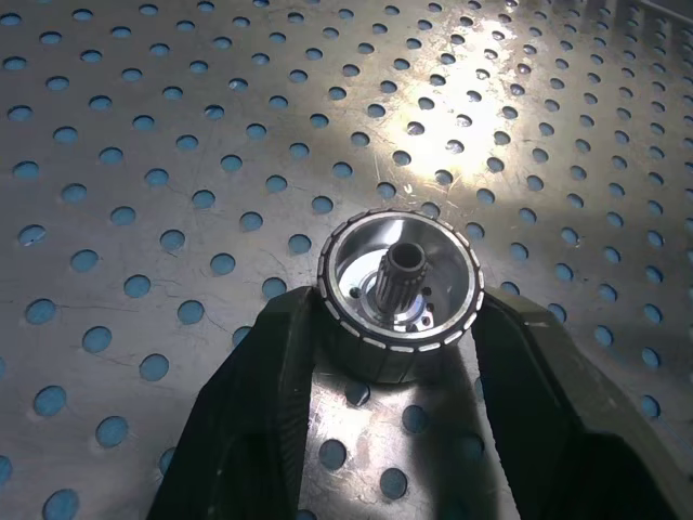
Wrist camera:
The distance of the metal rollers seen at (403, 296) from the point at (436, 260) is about 0.02 meters.
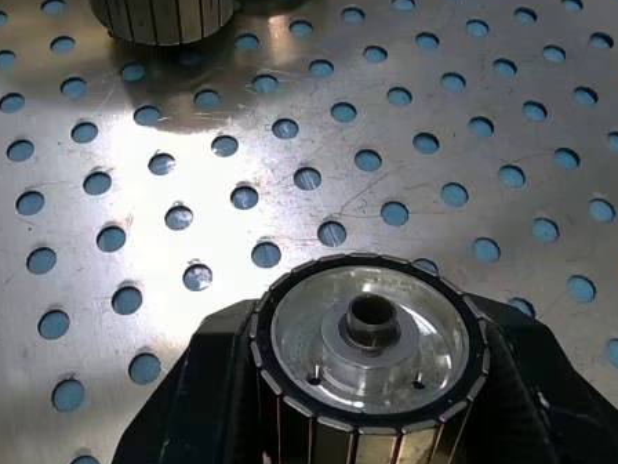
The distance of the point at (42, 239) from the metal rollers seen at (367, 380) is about 0.08 meters.
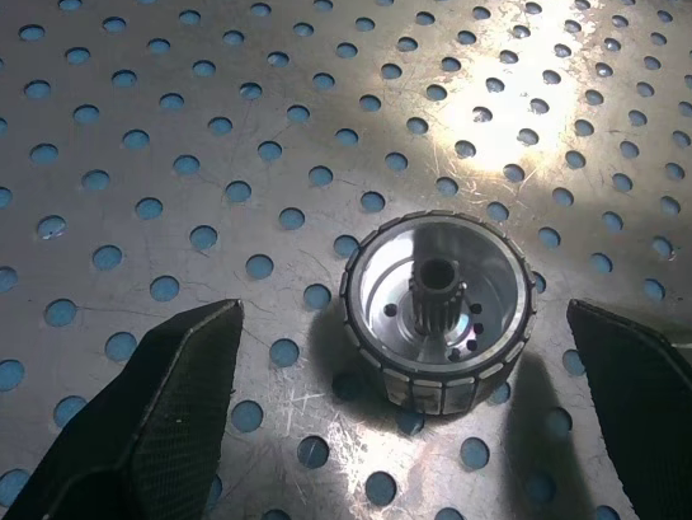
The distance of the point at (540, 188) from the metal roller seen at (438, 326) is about 0.07 meters.
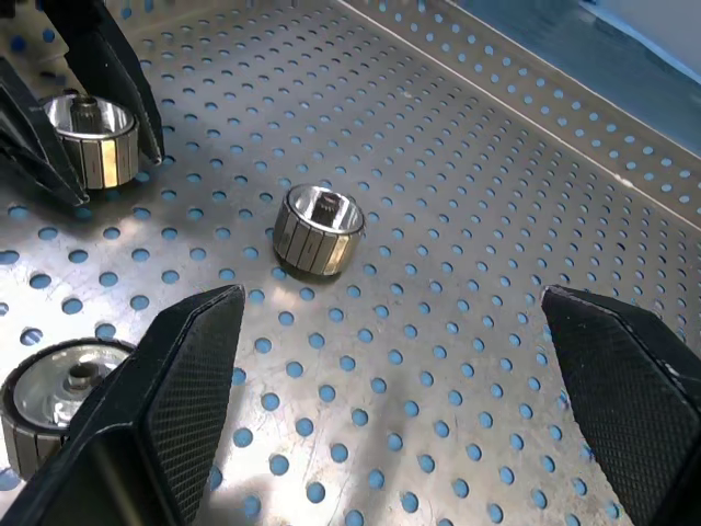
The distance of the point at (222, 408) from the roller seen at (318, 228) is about 0.09 meters.
